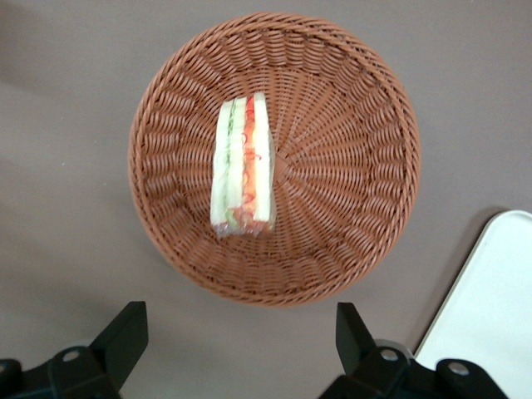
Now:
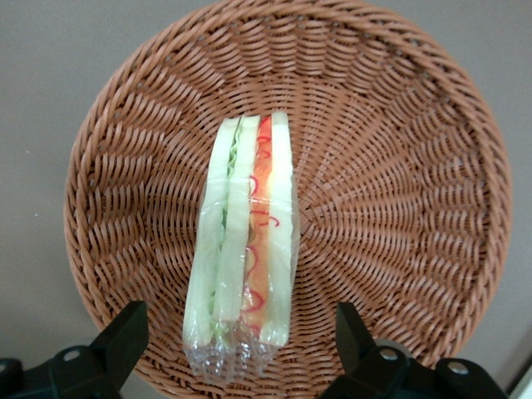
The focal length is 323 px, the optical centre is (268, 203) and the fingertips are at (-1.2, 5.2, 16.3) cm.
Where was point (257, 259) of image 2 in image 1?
[248, 177]
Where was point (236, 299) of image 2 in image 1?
[238, 198]
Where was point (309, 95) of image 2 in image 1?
[279, 79]
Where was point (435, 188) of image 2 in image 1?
[374, 133]
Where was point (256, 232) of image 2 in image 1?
[247, 163]
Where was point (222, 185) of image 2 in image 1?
[225, 140]
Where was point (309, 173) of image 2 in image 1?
[285, 132]
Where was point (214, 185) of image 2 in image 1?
[220, 141]
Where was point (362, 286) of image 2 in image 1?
[332, 208]
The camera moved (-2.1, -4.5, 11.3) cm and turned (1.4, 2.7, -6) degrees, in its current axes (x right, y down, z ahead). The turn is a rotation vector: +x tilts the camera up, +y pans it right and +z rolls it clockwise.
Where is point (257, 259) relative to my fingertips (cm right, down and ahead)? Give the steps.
Match in image 1: (248, 177)
Lens distortion: small
Without the rotation = (248, 177) rotated by (-1.4, -2.7, 6) degrees = (235, 182)
Shift in y = 182 - 259 = -77 px
Pixels from centre = 182 - 203 = -21 px
Depth = (focal length · move down - pixels from centre · move ahead) / shift = (323 · (-4.5) - (-21) · 11.3) / (-77) = (-1453.5 - (-237.3)) / (-77) = -1216.2 / (-77) = 15.8 cm
Right of the camera = (x - centre x) · depth / focal length = (257 - 268) · 15.8 / 323 = -0.5 cm
Down from the camera = (y - centre y) · depth / focal length = (259 - 203) · 15.8 / 323 = 2.7 cm
Offset = (right, down, depth) - fingertips = (-0.5, 2.7, 15.8) - (-1.2, 5.2, 16.3) = (0.7, -2.5, -0.5) cm
Between the fingers? no
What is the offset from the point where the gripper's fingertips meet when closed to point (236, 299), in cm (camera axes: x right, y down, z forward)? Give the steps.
Match in image 1: (238, 198)
Lens distortion: small
Without the rotation = (238, 198) rotated by (-1.4, -2.7, 6) degrees = (223, 202)
Shift in y = 202 - 299 = -97 px
Pixels from centre = 202 - 203 = -1 px
Depth = (focal length · move down - pixels from centre · move ahead) / shift = (323 · (-4.5) - (-1) · 11.3) / (-97) = (-1453.5 - (-11.3)) / (-97) = -1442.2 / (-97) = 14.9 cm
Right of the camera = (x - centre x) · depth / focal length = (236 - 268) · 14.9 / 323 = -1.5 cm
Down from the camera = (y - centre y) · depth / focal length = (299 - 203) · 14.9 / 323 = 4.4 cm
Offset = (right, down, depth) - fingertips = (-1.5, 4.4, 14.9) - (-1.2, 5.2, 16.3) = (-0.3, -0.8, -1.4) cm
Between the fingers? maybe
